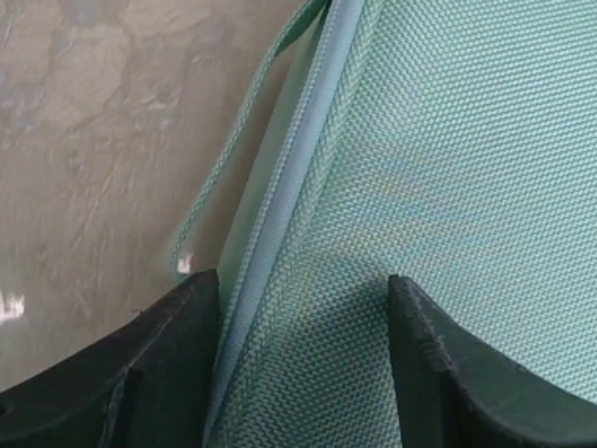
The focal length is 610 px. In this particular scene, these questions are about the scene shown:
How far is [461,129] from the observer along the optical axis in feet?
0.509

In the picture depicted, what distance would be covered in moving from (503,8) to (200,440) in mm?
132

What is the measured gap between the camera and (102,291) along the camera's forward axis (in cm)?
21.8

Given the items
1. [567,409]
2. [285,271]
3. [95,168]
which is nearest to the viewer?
[567,409]

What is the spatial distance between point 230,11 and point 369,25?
0.100 metres

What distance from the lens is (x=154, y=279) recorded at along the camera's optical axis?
0.731 ft

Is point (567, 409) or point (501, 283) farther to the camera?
point (501, 283)

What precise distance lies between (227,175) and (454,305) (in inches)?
4.37

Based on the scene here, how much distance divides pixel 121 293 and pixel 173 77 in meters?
0.081

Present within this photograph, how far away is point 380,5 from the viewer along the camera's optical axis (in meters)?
0.156

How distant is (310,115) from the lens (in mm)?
147

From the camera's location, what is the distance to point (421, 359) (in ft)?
0.313

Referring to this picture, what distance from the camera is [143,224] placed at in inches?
8.79

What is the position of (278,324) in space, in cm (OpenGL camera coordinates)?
(-0.4, -2.2, -14.0)

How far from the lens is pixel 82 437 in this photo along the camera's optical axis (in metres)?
0.068

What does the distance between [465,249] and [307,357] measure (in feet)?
0.157

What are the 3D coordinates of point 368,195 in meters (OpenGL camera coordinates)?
(0.017, 0.007, -0.149)

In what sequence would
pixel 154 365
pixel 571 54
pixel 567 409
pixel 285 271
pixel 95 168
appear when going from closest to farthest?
pixel 567 409 < pixel 154 365 < pixel 285 271 < pixel 571 54 < pixel 95 168

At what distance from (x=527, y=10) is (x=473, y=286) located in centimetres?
7.8

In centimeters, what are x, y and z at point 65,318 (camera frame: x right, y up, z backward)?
(-7.9, -3.2, -21.5)

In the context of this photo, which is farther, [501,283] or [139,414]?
[501,283]

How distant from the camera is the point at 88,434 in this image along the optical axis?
2.72 inches
